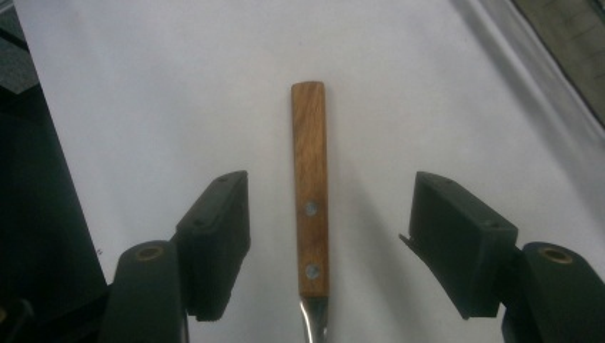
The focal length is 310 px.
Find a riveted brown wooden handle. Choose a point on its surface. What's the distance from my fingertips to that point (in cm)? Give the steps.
Where the fingertips would meet: pixel (326, 195), depth: about 11.2 cm
Riveted brown wooden handle: pixel (307, 90), depth: about 14.8 cm
Ahead = object depth - fingertip depth = 14.8 - 11.2 = 3.6 cm
Right of the fingertips: about -0.6 cm
Down from the fingertips: about -4.7 cm
Straight-line distance = sqrt(ahead^2 + right^2 + down^2) = sqrt(3.6^2 + (-0.6)^2 + (-4.7)^2) = 6.0 cm
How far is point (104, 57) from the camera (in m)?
0.177
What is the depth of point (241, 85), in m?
0.163
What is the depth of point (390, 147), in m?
0.149
